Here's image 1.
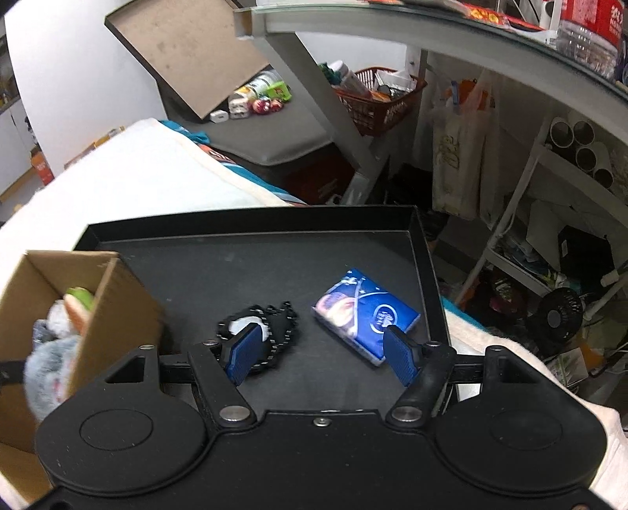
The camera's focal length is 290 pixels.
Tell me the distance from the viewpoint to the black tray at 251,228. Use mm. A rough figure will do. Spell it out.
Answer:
three hundred three millimetres
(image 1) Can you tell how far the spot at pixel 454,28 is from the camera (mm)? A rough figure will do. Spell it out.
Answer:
one hundred thirty-five millimetres
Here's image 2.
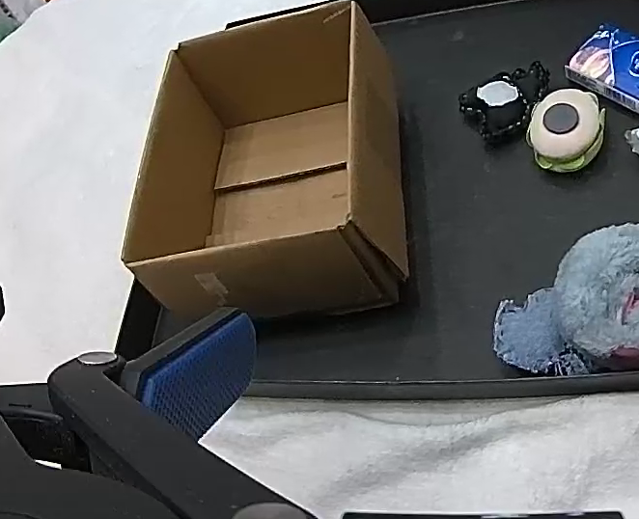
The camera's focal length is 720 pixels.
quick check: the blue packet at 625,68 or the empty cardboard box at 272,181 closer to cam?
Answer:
the blue packet
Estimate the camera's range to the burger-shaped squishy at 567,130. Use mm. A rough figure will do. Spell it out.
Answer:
four hundred forty-four millimetres
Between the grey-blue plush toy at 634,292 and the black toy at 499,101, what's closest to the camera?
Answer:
the grey-blue plush toy
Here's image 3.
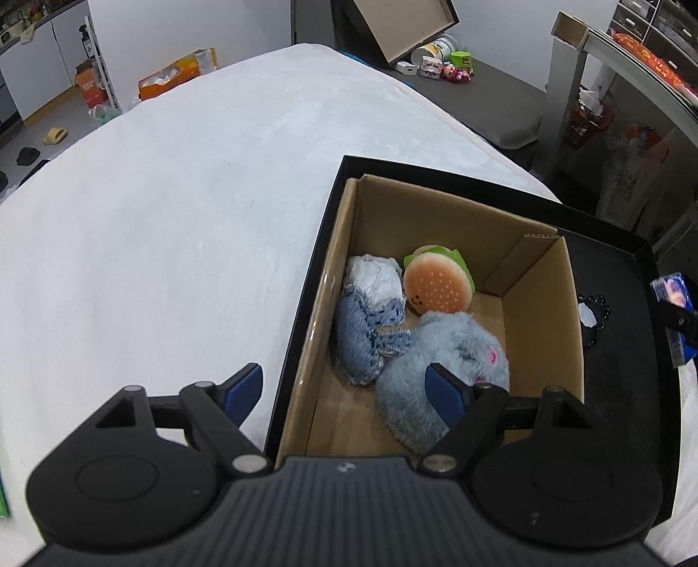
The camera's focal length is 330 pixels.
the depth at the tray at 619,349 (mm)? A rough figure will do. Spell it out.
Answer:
two hundred fifty millimetres
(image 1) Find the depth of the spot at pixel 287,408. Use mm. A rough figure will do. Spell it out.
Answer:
one hundred ninety-eight millimetres
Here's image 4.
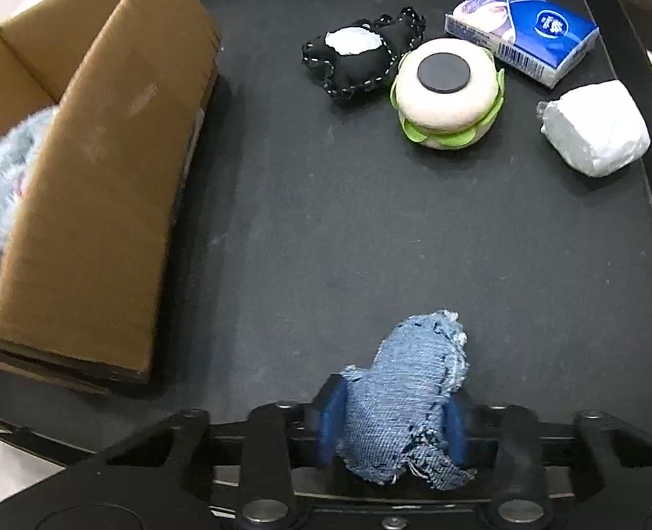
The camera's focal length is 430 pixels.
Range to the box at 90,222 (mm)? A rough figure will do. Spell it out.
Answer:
one hundred forty-five millimetres
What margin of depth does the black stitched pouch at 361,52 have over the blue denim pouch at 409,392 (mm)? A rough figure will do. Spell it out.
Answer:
eighty-eight millimetres
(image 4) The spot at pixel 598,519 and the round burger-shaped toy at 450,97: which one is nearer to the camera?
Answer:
the spot at pixel 598,519
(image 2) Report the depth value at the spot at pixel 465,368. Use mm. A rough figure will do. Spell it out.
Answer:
four hundred twenty-five millimetres
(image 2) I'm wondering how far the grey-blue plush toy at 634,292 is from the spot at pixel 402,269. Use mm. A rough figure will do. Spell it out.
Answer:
one hundred forty-five millimetres
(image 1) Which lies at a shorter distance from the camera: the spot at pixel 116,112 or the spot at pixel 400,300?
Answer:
the spot at pixel 400,300
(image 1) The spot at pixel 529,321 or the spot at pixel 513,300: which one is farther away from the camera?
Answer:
the spot at pixel 513,300
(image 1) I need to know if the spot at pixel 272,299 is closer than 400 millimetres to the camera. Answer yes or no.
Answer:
yes
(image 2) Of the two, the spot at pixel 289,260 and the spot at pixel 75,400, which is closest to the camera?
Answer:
the spot at pixel 75,400
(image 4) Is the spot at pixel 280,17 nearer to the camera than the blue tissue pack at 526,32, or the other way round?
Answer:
the blue tissue pack at 526,32
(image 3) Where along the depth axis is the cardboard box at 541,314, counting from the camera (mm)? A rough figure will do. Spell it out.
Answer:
one hundred ninety-nine millimetres
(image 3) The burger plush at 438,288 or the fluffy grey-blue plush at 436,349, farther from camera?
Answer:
the burger plush
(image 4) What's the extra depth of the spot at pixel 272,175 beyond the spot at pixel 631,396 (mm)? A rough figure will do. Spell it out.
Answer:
seventy-six millimetres
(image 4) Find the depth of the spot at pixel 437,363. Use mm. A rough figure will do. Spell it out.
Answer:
one hundred eighteen millimetres
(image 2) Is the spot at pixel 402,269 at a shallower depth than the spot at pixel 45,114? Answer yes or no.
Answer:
yes
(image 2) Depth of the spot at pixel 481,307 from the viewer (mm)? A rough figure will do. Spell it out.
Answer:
four hundred forty-one millimetres
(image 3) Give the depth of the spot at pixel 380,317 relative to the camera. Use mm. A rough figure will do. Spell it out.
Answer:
one hundred ninety-one millimetres
